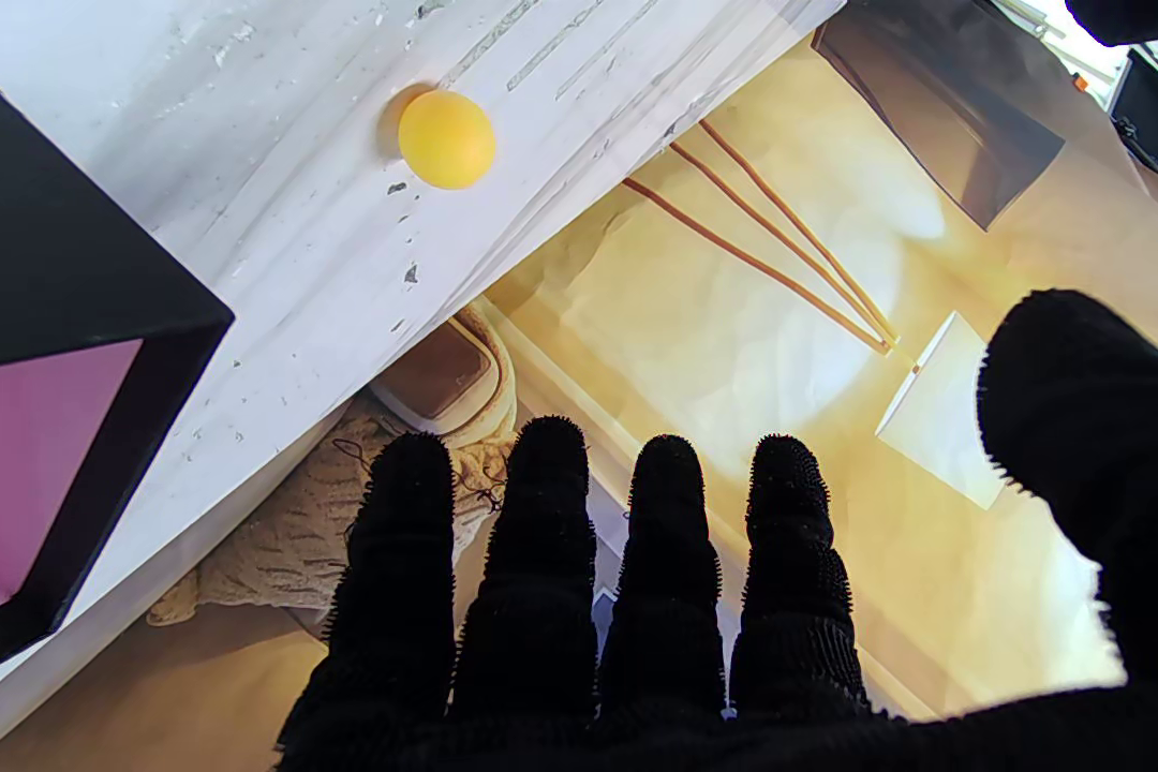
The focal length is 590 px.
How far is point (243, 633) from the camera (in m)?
0.460
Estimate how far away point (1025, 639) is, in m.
0.640
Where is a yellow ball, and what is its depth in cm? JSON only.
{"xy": [447, 143], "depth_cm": 24.1}
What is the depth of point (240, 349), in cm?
28.1
